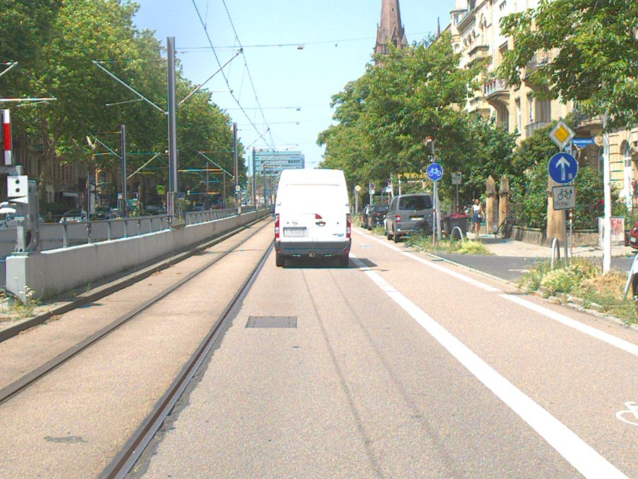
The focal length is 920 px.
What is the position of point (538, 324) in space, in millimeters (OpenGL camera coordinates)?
(2945, -1088, -12364)

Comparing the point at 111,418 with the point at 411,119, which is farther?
the point at 411,119

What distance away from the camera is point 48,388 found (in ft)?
26.1

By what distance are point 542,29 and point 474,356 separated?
808 centimetres

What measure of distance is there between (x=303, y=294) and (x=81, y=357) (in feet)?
23.6

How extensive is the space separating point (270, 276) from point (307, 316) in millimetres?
7728

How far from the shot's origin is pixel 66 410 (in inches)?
276

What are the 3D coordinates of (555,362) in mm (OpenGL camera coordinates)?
(2407, -1190, -9375)

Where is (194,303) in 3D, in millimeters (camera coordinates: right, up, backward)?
(-2019, -988, -14975)

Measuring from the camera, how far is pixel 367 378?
8.41 metres

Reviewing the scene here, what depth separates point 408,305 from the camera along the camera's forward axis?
48.3 ft

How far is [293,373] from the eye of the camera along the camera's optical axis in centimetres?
868

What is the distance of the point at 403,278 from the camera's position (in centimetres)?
2054

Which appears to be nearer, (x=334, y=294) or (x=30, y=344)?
(x=30, y=344)

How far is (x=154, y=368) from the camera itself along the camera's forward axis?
8816 millimetres

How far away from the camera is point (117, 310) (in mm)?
14303

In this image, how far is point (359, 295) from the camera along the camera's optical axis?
54.0 ft

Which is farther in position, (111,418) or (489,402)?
(489,402)

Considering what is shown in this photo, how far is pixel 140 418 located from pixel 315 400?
141 cm

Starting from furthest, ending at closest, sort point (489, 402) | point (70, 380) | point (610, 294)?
point (610, 294)
point (70, 380)
point (489, 402)

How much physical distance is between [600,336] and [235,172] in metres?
55.6

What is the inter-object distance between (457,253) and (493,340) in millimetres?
19665

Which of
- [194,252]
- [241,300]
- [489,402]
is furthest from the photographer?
[194,252]
